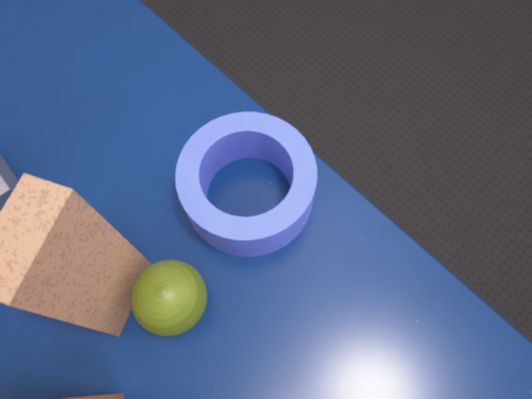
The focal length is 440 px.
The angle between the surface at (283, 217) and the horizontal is 0°.
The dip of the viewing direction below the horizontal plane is 68°.
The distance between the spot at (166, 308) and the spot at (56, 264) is 10 cm.
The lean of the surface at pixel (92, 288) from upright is 0°.
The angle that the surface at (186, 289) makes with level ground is 38°.
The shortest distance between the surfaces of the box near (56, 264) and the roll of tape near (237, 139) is 5 cm.
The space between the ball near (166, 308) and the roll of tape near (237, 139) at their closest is 3 cm.
